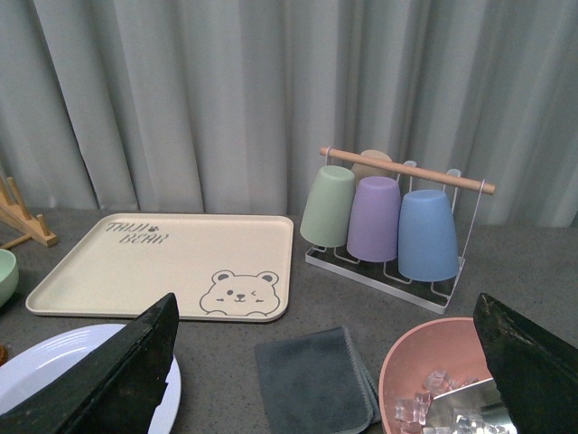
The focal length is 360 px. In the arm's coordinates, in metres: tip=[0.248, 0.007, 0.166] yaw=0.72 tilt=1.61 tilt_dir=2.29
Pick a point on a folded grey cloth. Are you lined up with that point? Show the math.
Folded grey cloth: at (312, 381)
Going straight down, the gripper lands: below the picture
Error right in the picture ≈ 0.009 m
Error up in the picture ≈ 0.194 m
Picture right, in the arm's axes = (cos(yaw), sin(yaw)) = (cos(0.72), sin(0.72)) = (0.752, 0.659)
Picture up, in the arm's axes = (-sin(yaw), cos(yaw)) = (-0.659, 0.752)
Move = error right × picture right + error up × picture up = 0.009 × (0.752, 0.659) + 0.194 × (-0.659, 0.752) = (-0.121, 0.152) m
Goal = tip + move = (0.248, 0.007) + (-0.121, 0.152) = (0.127, 0.159) m
Distance to move = √((-0.121)² + 0.152²) = 0.194 m
Lined up (within 0.02 m)? 0.194 ≥ 0.02, so no
